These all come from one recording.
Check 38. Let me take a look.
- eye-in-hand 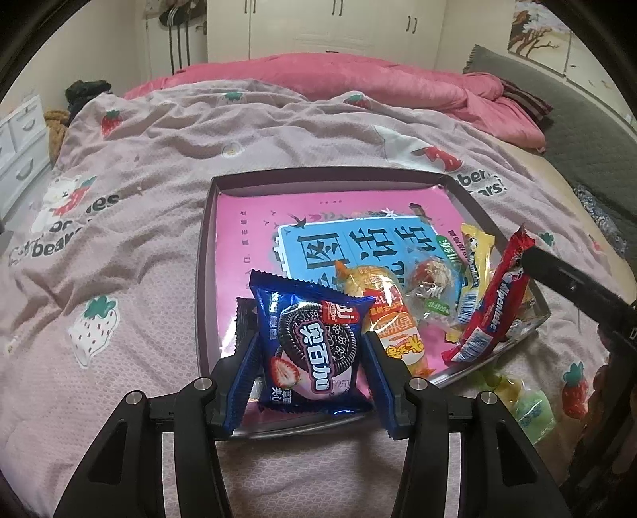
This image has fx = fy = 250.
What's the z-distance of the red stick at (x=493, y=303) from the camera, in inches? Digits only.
5.1

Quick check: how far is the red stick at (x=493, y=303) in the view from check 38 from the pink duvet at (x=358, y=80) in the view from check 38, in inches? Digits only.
25.6

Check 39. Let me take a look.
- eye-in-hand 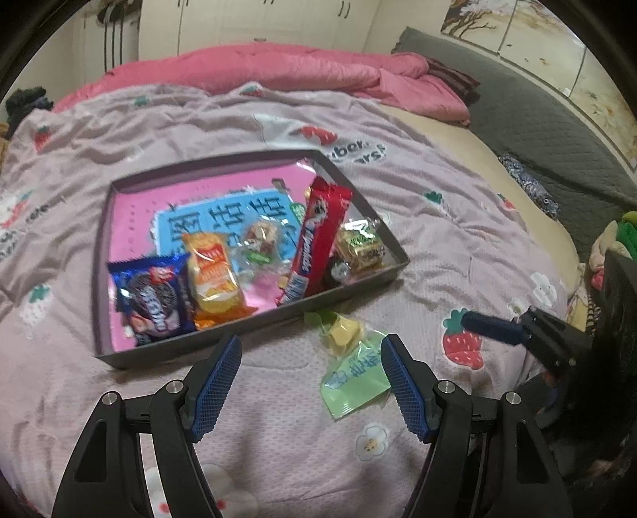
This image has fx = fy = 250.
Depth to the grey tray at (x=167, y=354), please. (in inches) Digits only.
6.1

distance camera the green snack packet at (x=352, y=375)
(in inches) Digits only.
7.2

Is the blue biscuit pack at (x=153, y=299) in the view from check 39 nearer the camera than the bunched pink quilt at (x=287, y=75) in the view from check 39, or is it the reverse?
blue biscuit pack

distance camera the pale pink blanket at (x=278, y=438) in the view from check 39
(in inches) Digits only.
5.9

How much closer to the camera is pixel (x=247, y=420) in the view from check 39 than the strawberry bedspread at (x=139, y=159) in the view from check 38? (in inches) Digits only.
3.8

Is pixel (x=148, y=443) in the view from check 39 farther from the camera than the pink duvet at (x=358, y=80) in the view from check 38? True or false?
false

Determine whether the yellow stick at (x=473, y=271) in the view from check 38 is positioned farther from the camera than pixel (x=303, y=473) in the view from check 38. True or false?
true

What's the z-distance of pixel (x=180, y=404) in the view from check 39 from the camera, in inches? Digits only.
2.6

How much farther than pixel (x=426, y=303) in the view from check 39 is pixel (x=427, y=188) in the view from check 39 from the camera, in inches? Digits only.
4.5

